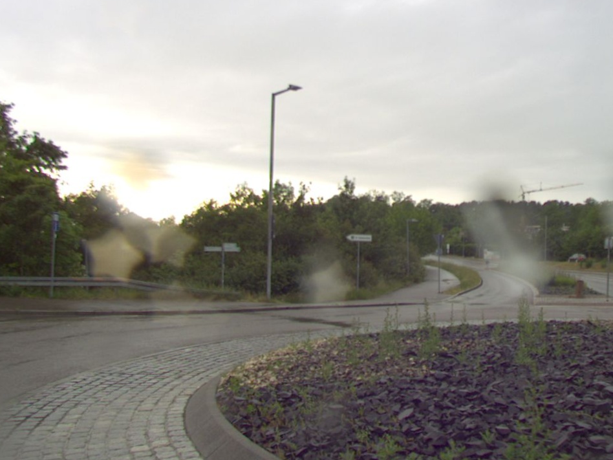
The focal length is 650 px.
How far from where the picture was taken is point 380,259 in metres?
42.9

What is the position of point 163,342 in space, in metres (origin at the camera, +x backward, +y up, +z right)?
(-13.55, -2.23, -2.86)

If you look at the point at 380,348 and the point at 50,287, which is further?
the point at 50,287

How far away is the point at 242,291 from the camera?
1262 inches

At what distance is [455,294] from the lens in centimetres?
3480

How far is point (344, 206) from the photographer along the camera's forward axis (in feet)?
166

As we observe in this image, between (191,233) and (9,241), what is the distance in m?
20.6

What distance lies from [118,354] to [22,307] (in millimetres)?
14411

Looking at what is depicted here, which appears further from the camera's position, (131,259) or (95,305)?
(131,259)

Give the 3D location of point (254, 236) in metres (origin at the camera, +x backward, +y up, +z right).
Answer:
(-41.75, -0.42, -3.17)

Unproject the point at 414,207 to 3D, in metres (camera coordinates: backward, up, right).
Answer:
(-70.21, 2.43, 11.97)

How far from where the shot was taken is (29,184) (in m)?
25.8

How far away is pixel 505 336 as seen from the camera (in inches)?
412

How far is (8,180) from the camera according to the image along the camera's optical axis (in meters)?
26.4

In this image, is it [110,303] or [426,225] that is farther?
[426,225]

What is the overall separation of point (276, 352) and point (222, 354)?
0.95 meters

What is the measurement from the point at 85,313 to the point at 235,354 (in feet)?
35.4

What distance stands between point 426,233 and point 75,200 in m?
42.5

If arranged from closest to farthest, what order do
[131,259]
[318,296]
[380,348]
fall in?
[380,348], [318,296], [131,259]

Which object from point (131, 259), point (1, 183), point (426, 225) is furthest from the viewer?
point (426, 225)

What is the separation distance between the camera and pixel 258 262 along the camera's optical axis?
106 feet

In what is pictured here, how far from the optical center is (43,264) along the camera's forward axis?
25.3 meters

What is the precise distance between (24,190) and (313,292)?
13884 millimetres
